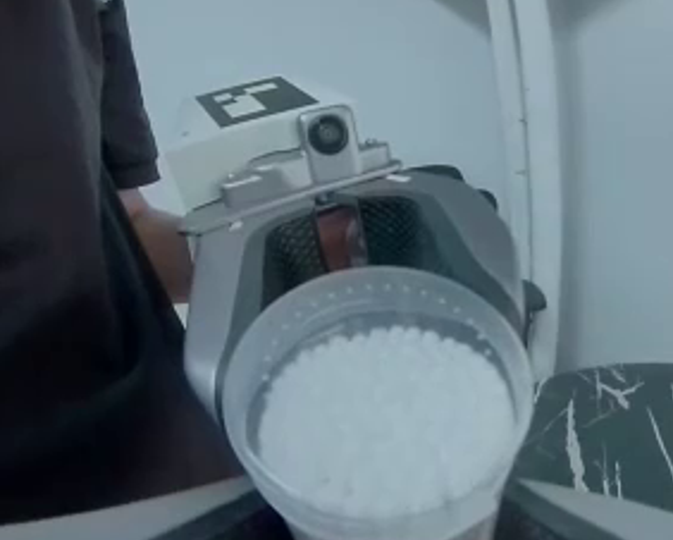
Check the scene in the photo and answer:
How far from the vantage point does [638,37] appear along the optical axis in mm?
608

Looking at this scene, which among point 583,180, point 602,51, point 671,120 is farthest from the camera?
point 583,180

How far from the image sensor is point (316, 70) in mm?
1302

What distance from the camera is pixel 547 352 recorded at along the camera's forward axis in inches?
41.58

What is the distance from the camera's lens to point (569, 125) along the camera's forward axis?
3.081 feet

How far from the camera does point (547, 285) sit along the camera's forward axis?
0.99 m

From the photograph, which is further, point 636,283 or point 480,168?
point 480,168

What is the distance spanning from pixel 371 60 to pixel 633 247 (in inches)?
44.03

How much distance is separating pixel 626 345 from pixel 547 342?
0.26 metres

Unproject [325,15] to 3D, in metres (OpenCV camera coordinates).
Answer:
(-0.069, -0.969, 1.247)

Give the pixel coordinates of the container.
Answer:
[380,424]

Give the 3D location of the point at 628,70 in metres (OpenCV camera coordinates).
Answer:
(0.712, -0.530, 0.672)

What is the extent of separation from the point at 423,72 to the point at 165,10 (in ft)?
3.44

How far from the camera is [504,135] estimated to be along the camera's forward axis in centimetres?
103.8

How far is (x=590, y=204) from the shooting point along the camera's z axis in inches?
37.23

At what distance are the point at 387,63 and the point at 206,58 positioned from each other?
694 millimetres

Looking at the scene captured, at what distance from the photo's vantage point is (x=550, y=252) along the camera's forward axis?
0.95 m

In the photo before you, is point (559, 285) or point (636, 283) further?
point (559, 285)
